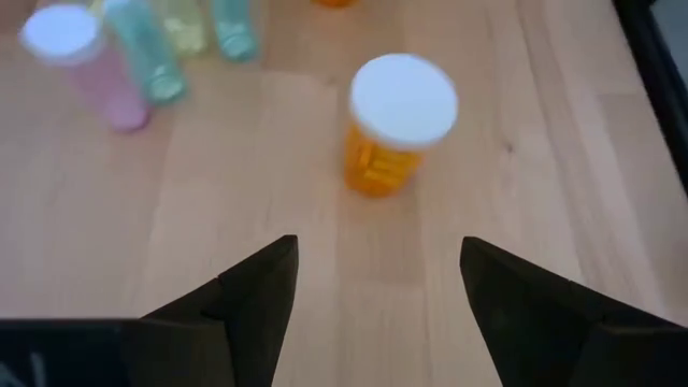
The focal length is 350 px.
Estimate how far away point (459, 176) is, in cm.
21.0
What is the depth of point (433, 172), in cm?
20.9
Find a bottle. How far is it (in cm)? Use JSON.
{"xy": [62, 38], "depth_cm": 13.9}
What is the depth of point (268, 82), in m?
0.216
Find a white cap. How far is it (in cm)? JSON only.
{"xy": [404, 98], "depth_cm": 14.7}
